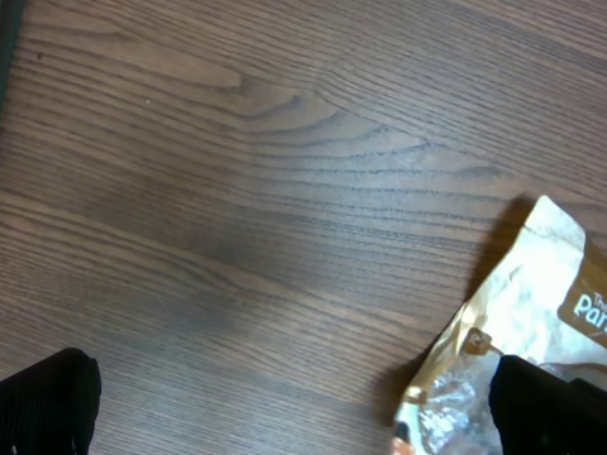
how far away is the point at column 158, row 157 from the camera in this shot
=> about 27.0 centimeters
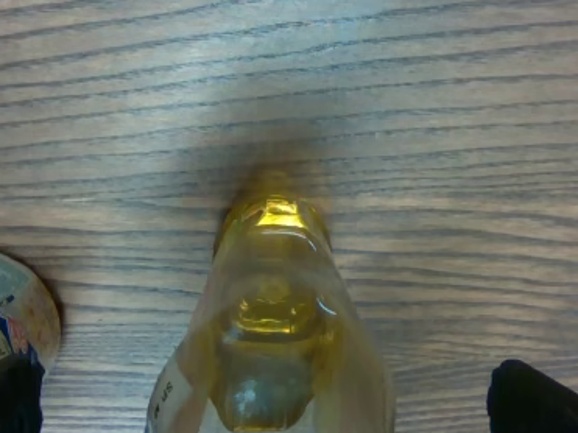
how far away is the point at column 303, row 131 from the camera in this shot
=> about 19.5 centimeters
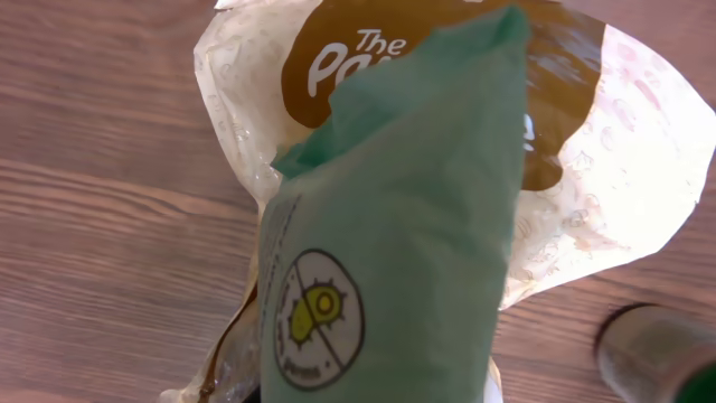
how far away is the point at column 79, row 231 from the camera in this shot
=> about 23.3 centimeters
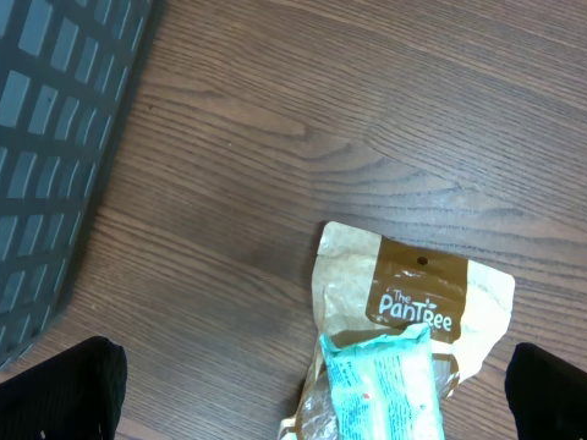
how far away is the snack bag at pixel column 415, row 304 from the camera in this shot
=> about 27.7 centimeters
